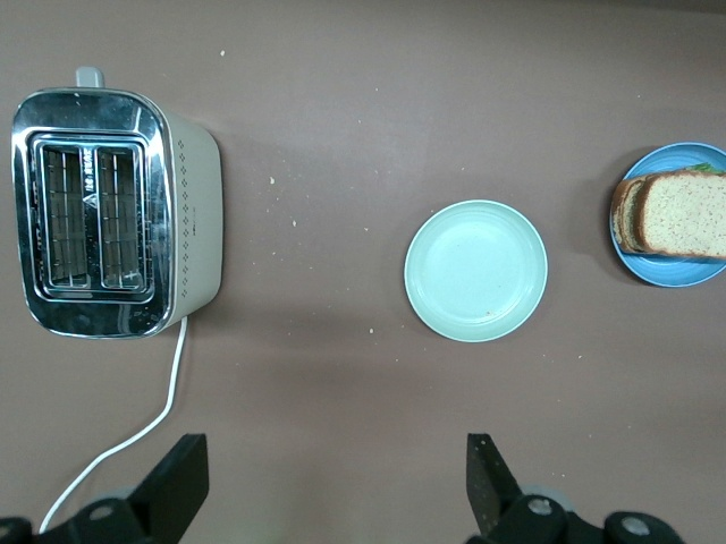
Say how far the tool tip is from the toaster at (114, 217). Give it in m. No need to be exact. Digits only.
0.39
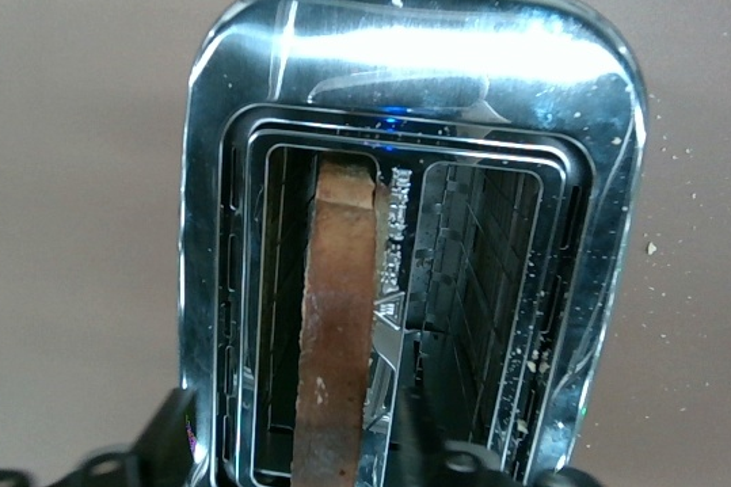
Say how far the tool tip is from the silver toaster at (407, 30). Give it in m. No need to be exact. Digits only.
0.12
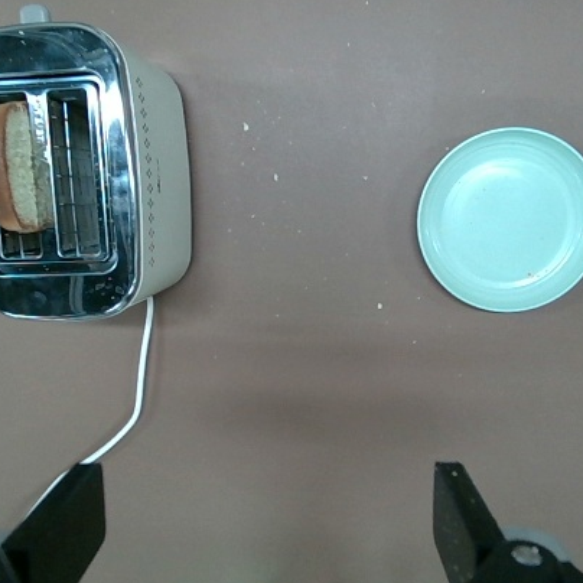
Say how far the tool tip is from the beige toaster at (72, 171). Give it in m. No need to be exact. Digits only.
0.40
